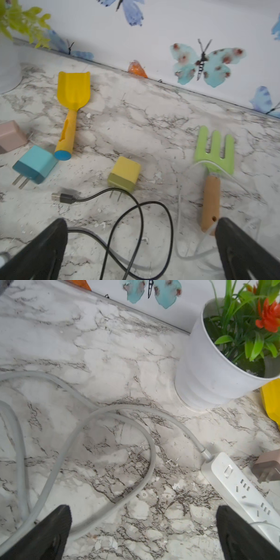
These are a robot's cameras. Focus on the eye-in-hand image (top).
If the gripper were to line up with the yellow-green charger at (x=124, y=176), would it shift left or right?

left

Measured only along the gripper's pointing direction, how far away from the fingertips is the yellow-green charger at (x=124, y=176) in centimetres?

12.6

